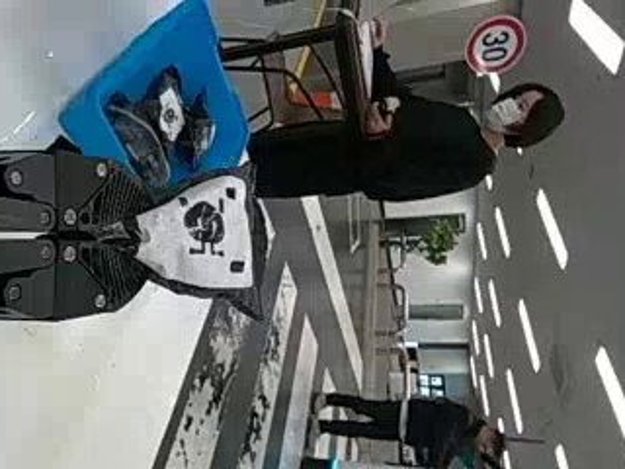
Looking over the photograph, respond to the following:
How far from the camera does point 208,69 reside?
66.0cm

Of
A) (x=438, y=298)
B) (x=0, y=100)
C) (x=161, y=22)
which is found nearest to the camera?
(x=0, y=100)

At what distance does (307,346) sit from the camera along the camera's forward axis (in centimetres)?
402.0

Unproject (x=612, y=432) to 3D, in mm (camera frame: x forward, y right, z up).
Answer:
(4233, 2861, -1902)

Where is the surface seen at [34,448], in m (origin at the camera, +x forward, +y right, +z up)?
(0.371, -0.255, -0.197)

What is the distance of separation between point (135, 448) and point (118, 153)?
35.5 centimetres

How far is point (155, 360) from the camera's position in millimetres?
554

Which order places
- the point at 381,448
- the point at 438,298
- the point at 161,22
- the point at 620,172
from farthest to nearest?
the point at 438,298, the point at 381,448, the point at 620,172, the point at 161,22

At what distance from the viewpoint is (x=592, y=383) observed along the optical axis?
4571mm

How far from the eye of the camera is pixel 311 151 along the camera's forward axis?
1670mm

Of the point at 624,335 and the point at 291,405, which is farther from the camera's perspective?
the point at 624,335

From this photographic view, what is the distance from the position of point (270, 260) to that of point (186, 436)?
148.8 centimetres

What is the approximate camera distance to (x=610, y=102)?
3867mm

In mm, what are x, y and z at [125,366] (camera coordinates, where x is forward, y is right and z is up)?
(499, -226, -160)

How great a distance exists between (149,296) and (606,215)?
459.5cm

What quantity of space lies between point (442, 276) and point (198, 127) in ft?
29.267

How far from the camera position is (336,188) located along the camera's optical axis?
1.736 metres

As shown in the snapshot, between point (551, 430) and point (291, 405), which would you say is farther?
point (551, 430)

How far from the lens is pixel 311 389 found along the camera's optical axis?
4049mm

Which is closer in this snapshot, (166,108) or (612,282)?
(166,108)

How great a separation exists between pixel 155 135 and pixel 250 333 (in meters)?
2.382

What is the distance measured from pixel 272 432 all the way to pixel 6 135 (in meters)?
3.036

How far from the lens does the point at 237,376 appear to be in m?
2.508
